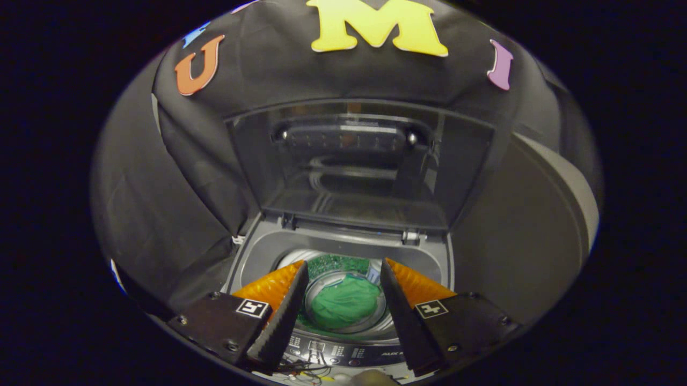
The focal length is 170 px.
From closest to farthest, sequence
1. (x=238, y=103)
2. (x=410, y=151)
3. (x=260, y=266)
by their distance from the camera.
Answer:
(x=410, y=151) → (x=260, y=266) → (x=238, y=103)

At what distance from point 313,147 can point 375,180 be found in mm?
95

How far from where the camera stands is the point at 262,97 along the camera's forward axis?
0.398 m

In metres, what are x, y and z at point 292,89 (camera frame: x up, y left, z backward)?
(0.345, 0.160, -0.383)

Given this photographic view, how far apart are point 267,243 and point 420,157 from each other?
310 mm

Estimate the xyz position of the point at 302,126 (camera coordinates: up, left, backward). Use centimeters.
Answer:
(9.4, 5.4, -18.7)

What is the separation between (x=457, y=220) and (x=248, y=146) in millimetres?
349

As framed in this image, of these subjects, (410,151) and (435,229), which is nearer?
(410,151)

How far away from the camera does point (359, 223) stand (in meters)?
0.288

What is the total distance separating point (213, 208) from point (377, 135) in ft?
3.369

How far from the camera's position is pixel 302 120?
18.2cm

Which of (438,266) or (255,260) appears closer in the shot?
(438,266)

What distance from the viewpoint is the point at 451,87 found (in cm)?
33.1

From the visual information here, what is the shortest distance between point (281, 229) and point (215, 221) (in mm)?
897

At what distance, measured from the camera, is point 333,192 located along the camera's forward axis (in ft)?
0.838

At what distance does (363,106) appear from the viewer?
0.163 metres

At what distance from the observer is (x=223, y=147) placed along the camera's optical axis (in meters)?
0.542

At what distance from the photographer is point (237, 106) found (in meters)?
0.412

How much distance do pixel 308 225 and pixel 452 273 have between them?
268mm

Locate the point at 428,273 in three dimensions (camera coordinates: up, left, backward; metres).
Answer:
(-0.150, -0.133, -0.237)

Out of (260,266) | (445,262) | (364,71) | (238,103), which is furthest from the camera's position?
(238,103)

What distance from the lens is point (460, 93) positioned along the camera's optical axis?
0.338 meters

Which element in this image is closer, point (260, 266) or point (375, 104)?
point (375, 104)
